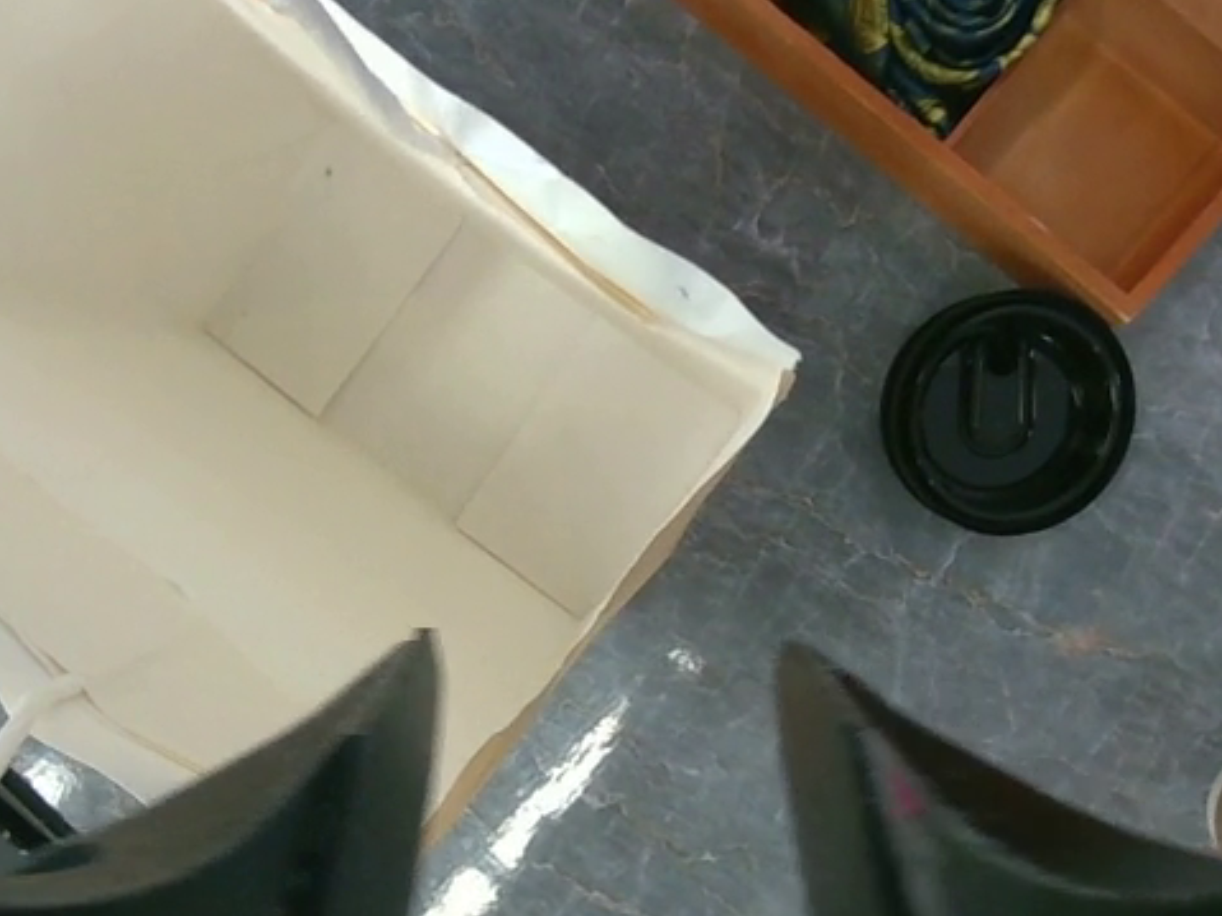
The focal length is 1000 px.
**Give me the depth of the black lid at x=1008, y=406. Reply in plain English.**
Roughly 37.9 centimeters.

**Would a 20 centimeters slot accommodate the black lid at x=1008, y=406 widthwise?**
Yep

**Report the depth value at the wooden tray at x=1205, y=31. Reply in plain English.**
Around 33.7 centimeters.

